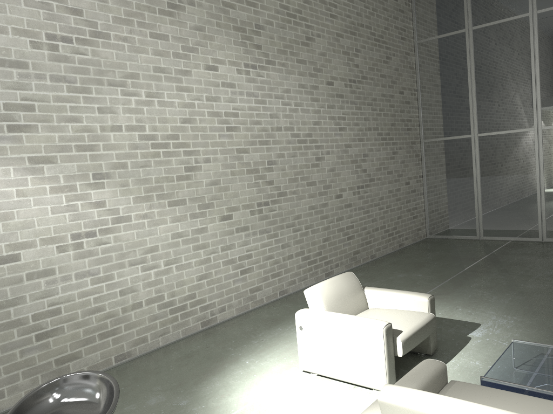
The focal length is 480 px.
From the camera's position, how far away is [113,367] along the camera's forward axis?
4523mm

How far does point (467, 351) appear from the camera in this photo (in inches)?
165

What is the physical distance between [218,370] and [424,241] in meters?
6.46

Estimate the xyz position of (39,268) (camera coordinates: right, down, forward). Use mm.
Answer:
(-1999, 522, 4042)

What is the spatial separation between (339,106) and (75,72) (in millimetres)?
4315

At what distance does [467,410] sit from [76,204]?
11.8ft

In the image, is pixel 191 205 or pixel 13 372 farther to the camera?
pixel 191 205

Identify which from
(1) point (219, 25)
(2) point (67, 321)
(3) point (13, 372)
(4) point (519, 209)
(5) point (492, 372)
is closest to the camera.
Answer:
(5) point (492, 372)

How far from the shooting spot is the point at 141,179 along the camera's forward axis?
4.81 meters

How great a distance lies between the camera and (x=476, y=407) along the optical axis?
1.93 metres

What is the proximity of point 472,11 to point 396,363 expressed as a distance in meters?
7.37

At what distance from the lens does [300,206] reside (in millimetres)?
6761

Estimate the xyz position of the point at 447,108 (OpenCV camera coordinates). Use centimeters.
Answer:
(335, -194, 936)

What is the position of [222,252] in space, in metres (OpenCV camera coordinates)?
(-0.64, 0.54, 5.62)

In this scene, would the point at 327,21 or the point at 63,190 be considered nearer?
the point at 63,190

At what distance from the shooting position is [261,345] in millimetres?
4754

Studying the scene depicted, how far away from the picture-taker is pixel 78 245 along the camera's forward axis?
4301 millimetres

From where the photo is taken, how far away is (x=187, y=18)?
528 cm

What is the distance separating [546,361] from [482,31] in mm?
7249

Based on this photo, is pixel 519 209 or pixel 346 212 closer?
pixel 346 212

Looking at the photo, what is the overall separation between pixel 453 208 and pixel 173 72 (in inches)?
259

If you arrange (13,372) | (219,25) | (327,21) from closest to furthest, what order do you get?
(13,372)
(219,25)
(327,21)

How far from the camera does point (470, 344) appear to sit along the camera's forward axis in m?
4.34
